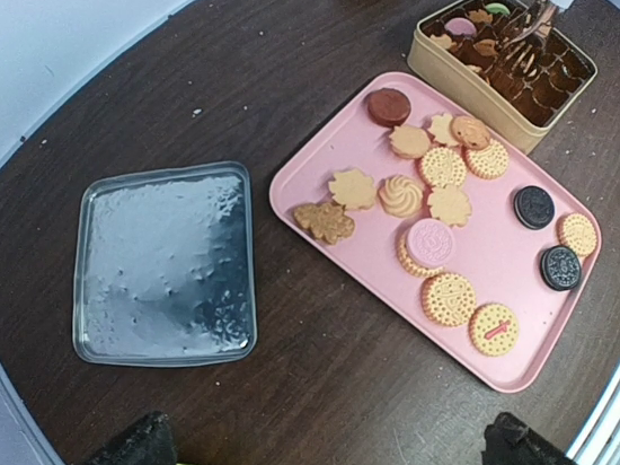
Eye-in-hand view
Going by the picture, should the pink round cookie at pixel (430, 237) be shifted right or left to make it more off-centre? right
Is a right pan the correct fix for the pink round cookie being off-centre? yes
